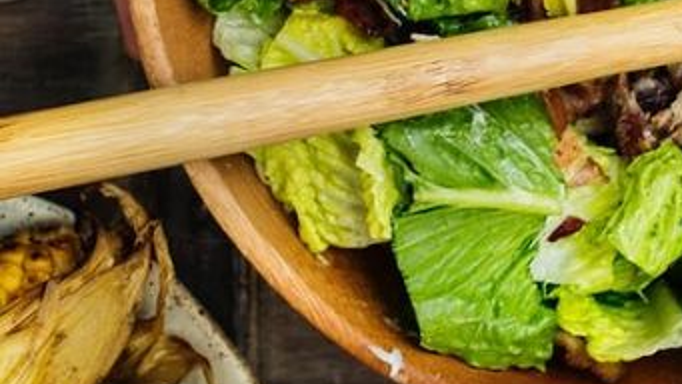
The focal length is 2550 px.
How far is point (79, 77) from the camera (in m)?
0.79
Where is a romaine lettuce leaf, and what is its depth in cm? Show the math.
Position in the image: (477, 229)
Endpoints: (471, 107), (485, 367)
Size in the image = √((485 − 471)² + (367 − 107)²) = 260 px
Real size ≈ 7.2 cm
Depth = focal length × real size / size in the image = 2550 × 7.2 / 260 = 70.6 cm
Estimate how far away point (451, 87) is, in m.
0.66
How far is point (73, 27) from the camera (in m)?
0.79
